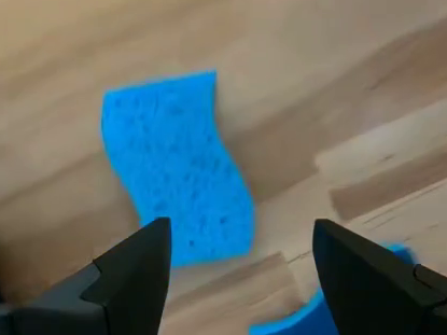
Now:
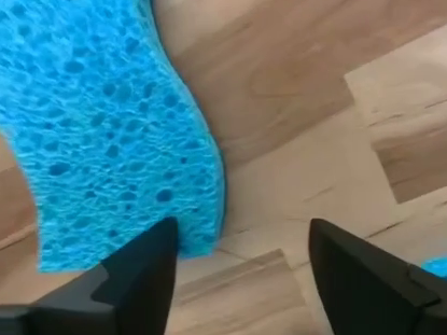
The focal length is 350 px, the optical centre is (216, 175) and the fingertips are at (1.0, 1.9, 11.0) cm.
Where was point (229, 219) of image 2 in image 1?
[253, 233]
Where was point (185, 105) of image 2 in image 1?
[240, 171]
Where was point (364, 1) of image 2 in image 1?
[326, 118]
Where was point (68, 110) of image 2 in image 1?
[168, 172]
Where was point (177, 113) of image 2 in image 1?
[235, 175]
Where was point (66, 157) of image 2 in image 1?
[165, 198]
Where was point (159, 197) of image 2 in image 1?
[221, 221]
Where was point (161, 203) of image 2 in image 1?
[221, 224]
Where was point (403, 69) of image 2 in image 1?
[342, 155]
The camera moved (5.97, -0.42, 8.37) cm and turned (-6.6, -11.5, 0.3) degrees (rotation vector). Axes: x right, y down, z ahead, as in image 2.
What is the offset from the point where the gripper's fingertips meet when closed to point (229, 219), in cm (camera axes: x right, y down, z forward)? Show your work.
Match in image 1: (253, 233)
Lens distortion: small
Corrected for the turn = (253, 233) rotated by (6.6, 11.5, -0.3) degrees = (326, 193)
Parallax in x = 326 − 229 = 97 px
Pixels from centre = 326 − 216 = 110 px
Depth = (focal length × move right − pixels from centre × move ahead) / parallax = (350 × 5.97 − 110 × 8.37) / 97 = (2089.5 − 920.7) / 97 = 1168.8 / 97 = 12.0 cm
Right of the camera = (x − centre x) × depth / focal length = (229 − 216) × 12.0 / 350 = 0.4 cm
Down from the camera = (y − centre y) × depth / focal length = (219 − 175) × 12.0 / 350 = 1.5 cm
Offset = (right, down, depth) − fingertips = (0.4, 1.5, 12.0) − (1.0, 1.9, 11.0) = (-0.6, -0.4, 1.0) cm
Between the fingers? maybe
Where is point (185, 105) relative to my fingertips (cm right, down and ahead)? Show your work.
Match in image 1: (240, 171)
Lens distortion: small
Corrected for the turn = (240, 171) rotated by (6.6, 11.5, -0.3) degrees = (313, 129)
Parallax in x = 313 − 185 = 128 px
Pixels from centre = 313 − 216 = 97 px
Depth = (focal length × move right − pixels from centre × move ahead) / parallax = (350 × 5.97 − 97 × 8.37) / 128 = (2089.5 − 811.89) / 128 = 1277.61 / 128 = 10.0 cm
Right of the camera = (x − centre x) × depth / focal length = (185 − 216) × 10.0 / 350 = -0.9 cm
Down from the camera = (y − centre y) × depth / focal length = (105 − 175) × 10.0 / 350 = -2.0 cm
Offset = (right, down, depth) − fingertips = (-0.9, -2.0, 10.0) − (1.0, 1.9, 11.0) = (-1.9, -3.9, -1.0) cm
Between the fingers? no
